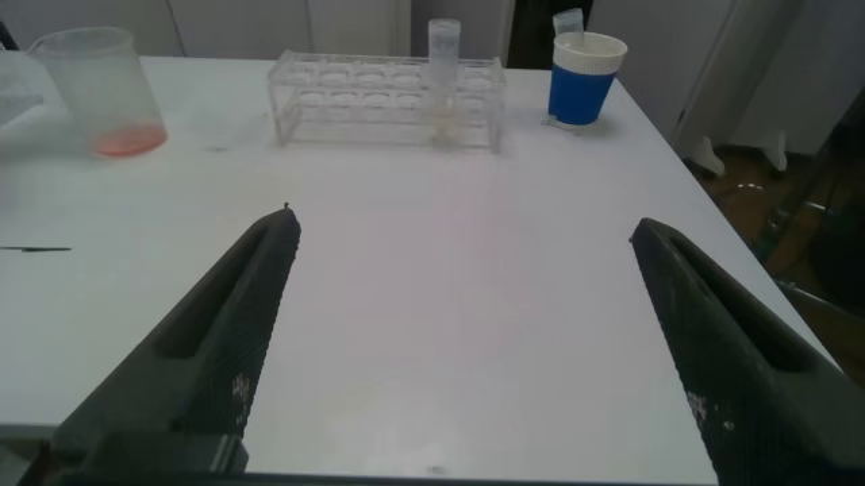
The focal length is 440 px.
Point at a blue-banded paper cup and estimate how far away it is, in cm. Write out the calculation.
Pixel: (587, 61)
Endpoints: (583, 125), (591, 33)
Span in the image = √((591 − 583)² + (125 − 33)²) = 92 px
True span ≈ 10.3 cm
Distance from the camera = focal length × true span / span in the image = 440 × 10.3 / 92 = 49.3 cm
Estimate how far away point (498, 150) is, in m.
0.473
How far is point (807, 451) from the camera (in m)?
0.062
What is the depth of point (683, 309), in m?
0.097
